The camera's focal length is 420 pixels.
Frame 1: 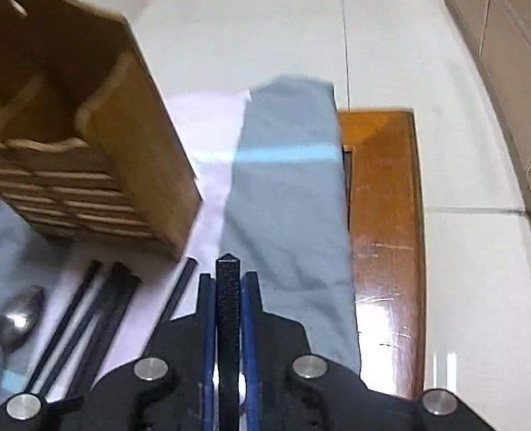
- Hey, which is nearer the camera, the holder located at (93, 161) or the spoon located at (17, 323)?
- The holder
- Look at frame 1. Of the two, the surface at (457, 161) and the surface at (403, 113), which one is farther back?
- The surface at (457, 161)
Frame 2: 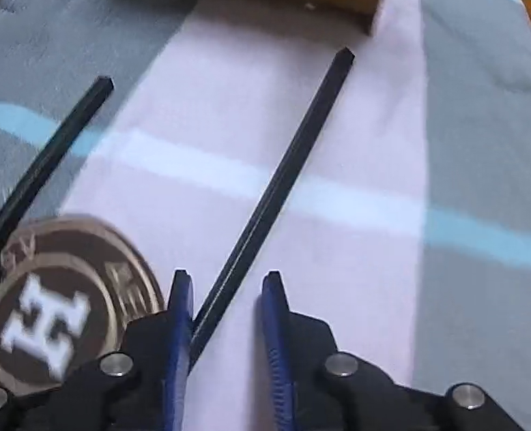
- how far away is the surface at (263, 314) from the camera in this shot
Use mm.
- 117mm
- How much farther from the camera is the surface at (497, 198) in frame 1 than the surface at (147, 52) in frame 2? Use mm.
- 567mm
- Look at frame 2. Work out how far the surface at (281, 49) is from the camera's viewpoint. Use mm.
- 194mm
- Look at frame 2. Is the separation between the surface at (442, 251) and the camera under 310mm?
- Yes
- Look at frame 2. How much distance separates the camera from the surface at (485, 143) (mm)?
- 165mm
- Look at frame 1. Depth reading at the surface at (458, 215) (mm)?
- 758mm
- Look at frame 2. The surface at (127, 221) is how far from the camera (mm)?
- 140mm
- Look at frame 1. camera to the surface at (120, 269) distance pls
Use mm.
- 293mm
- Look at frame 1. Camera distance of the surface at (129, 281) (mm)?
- 287mm
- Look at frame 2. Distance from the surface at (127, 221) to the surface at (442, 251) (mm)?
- 109mm
